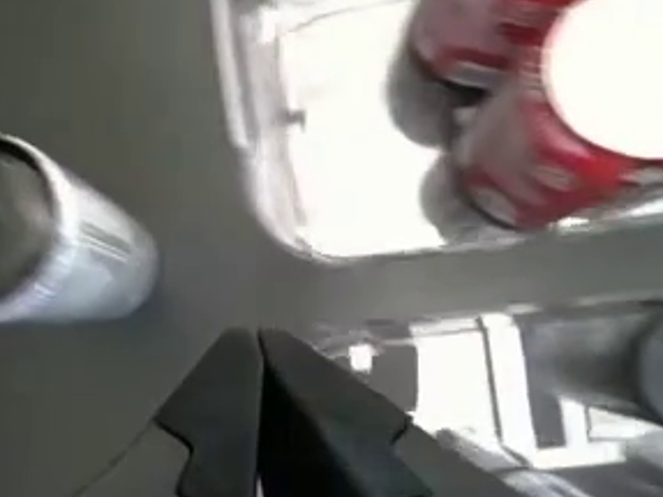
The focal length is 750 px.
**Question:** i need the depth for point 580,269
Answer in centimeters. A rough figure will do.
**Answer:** 37 centimetres

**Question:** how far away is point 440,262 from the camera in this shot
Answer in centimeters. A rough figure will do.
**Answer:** 37 centimetres

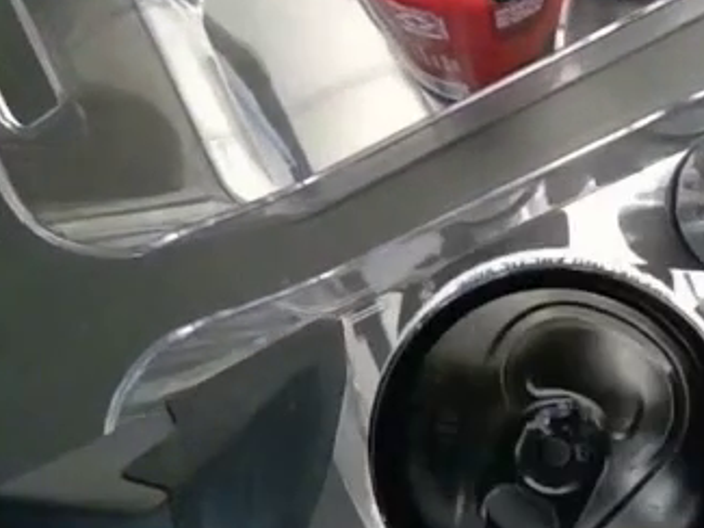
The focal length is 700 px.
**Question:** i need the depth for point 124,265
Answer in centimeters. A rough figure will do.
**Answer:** 29 centimetres

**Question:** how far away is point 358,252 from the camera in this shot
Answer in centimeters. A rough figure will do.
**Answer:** 27 centimetres

